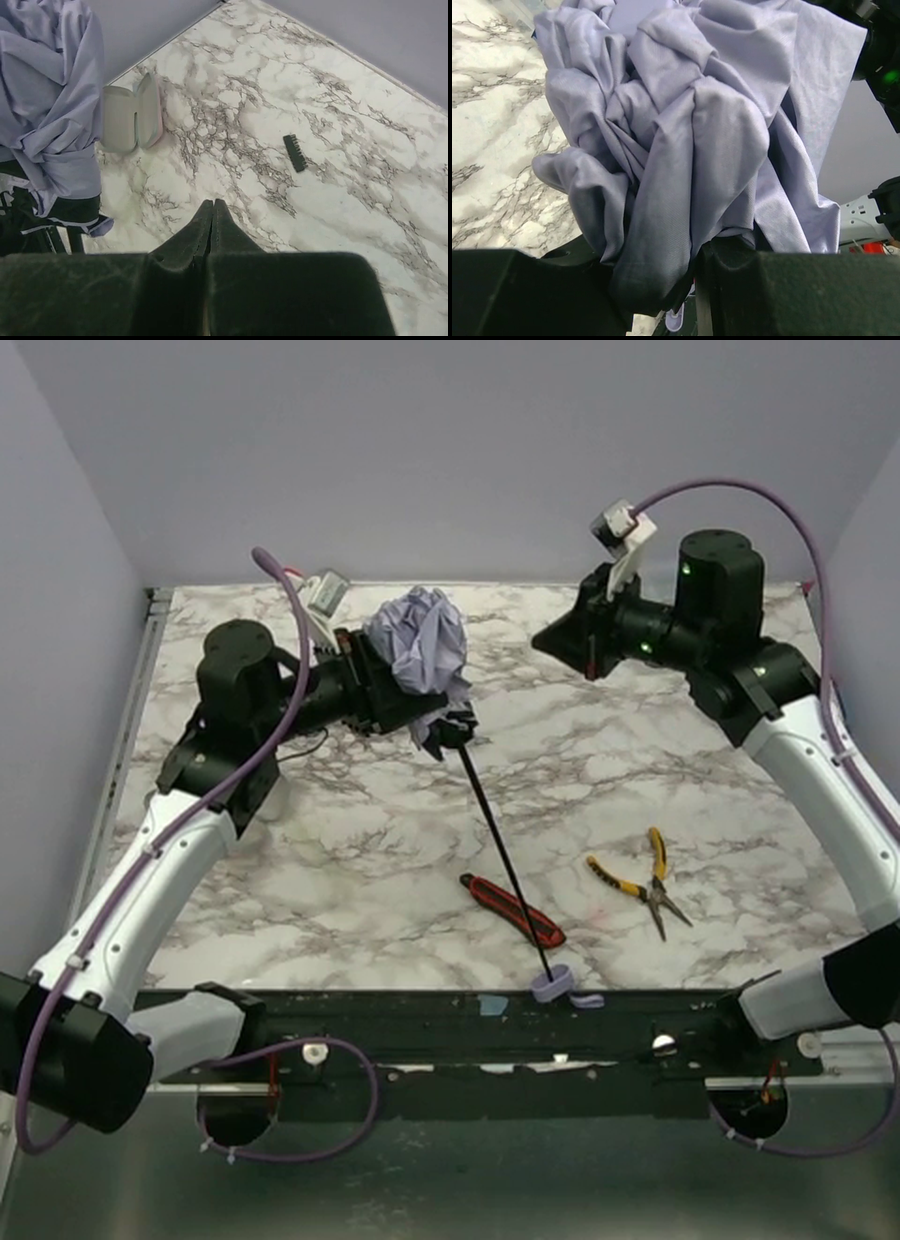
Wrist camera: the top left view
### What lateral offset separates the fabric near 49,104 from the gripper's fingertips?
A) left 0.084 m
B) right 0.084 m
A

